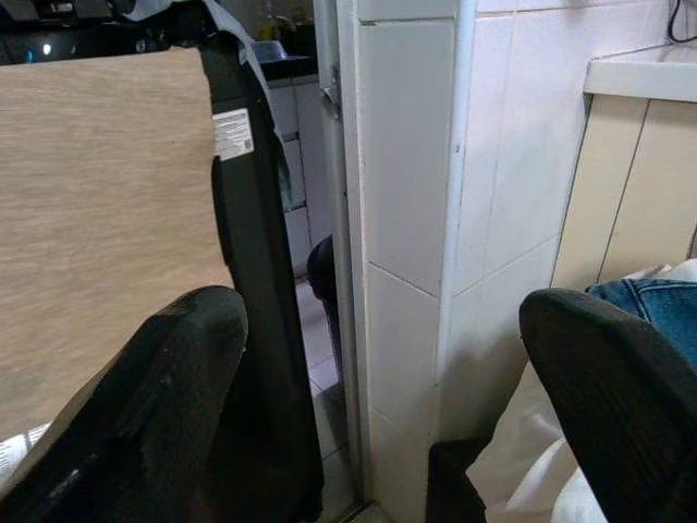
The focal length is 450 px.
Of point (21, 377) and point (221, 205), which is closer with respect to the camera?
point (21, 377)

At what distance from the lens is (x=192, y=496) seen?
0.07 metres

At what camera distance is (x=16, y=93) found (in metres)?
0.30

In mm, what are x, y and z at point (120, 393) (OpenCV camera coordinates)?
(-32, 18, 61)

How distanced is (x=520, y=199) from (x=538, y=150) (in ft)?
0.19

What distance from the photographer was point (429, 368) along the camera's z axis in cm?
57.7

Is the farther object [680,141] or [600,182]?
[600,182]

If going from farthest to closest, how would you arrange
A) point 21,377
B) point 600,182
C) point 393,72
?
point 600,182
point 393,72
point 21,377

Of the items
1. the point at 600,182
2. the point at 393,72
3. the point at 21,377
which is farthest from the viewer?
the point at 600,182

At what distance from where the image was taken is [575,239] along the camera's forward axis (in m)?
0.61

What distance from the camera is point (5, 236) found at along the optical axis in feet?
1.02

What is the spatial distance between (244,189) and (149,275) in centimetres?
13.7

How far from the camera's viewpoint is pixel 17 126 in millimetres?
301

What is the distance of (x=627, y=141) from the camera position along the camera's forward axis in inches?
20.01

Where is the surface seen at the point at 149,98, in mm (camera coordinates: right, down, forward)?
(-168, -134, 364)

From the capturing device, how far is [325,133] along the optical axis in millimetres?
557

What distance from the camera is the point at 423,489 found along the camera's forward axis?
2.261ft

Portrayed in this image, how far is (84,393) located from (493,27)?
414 mm

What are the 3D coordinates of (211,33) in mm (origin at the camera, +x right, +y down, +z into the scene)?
(-142, -229, 444)

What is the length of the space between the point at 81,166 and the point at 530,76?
0.41 metres

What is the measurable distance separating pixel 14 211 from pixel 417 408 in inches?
20.43

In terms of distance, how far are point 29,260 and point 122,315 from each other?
0.08 m

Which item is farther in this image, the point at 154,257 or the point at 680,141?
the point at 680,141
